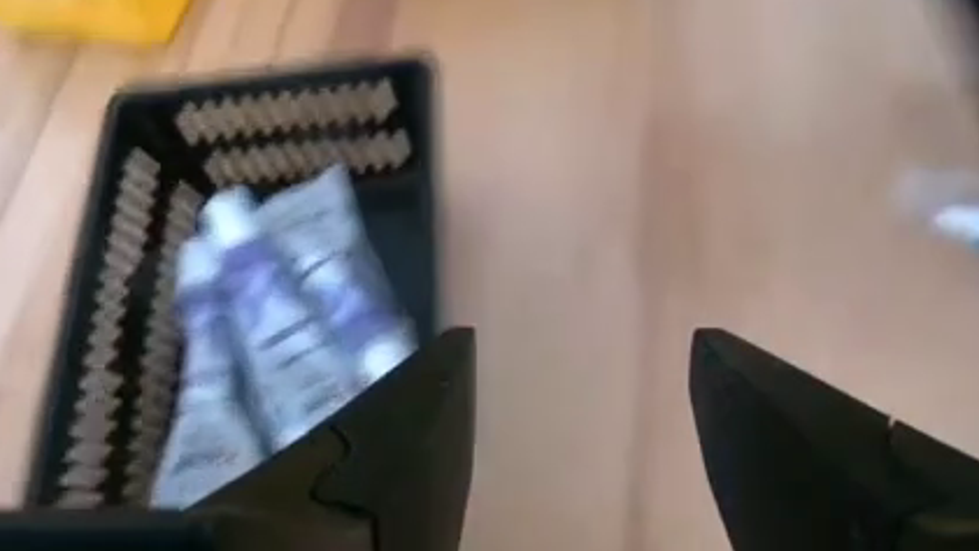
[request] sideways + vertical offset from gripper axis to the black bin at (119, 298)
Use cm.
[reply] left by 13.7 cm, down by 4.4 cm
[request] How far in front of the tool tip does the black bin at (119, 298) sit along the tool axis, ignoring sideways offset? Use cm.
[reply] 11.9 cm
